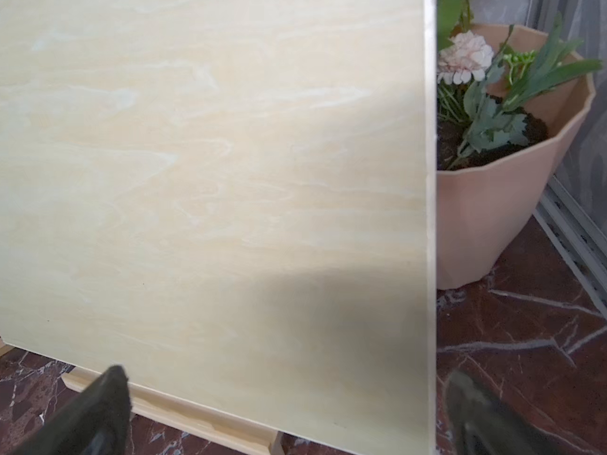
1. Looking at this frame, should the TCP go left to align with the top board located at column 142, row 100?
yes
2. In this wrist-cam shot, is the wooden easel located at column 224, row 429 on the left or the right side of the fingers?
left
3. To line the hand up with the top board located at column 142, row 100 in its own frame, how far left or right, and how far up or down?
left by 6.9 centimeters, then up by 6.0 centimeters
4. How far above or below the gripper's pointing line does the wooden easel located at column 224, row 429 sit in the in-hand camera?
down by 15.4 centimeters
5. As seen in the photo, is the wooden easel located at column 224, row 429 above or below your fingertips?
below
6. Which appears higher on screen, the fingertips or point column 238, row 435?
the fingertips
